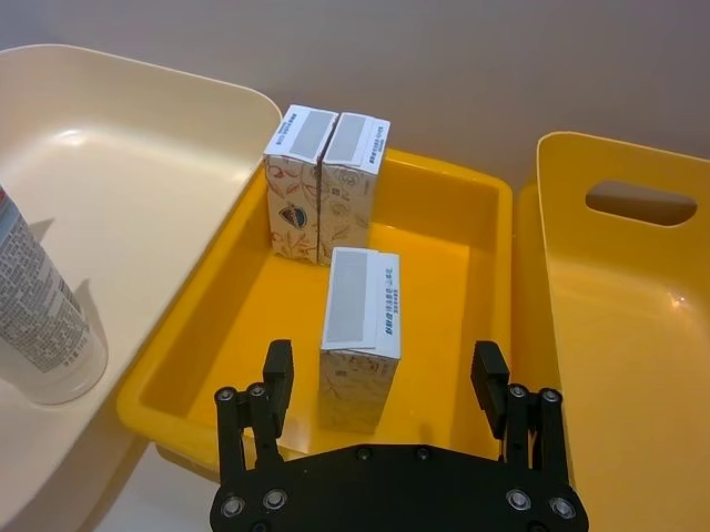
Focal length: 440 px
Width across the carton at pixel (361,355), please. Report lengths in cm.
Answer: 3.4 cm.
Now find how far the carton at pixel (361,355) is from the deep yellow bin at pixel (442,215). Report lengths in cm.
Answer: 19.8 cm.
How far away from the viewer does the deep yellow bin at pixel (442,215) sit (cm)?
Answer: 35.7 cm.
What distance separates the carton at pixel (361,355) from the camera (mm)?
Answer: 189 mm.
